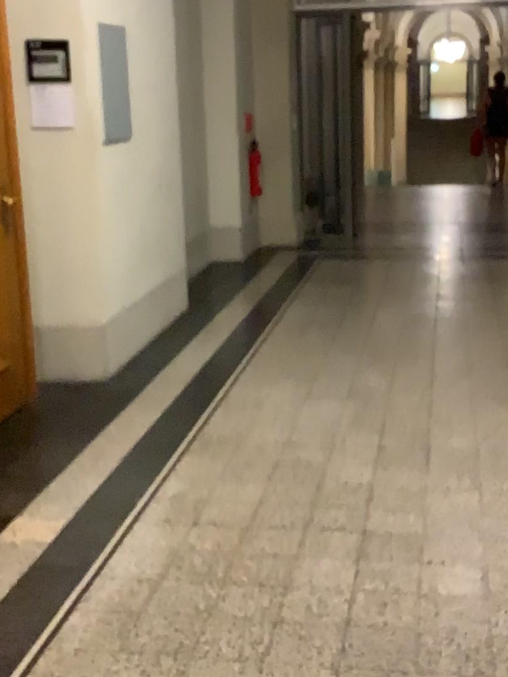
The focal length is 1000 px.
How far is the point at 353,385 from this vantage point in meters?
5.00

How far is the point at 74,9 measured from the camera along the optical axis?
4.85 m

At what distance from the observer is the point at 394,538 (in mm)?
3351

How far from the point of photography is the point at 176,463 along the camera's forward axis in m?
4.07

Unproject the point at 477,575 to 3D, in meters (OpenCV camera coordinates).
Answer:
(0.69, 0.72, 3.09)

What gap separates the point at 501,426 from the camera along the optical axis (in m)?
4.34

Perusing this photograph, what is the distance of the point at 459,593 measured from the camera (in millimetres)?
2984

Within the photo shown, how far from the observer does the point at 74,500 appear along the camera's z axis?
3.76 metres

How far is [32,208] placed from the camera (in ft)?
16.3

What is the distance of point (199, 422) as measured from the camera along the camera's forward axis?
4.54m
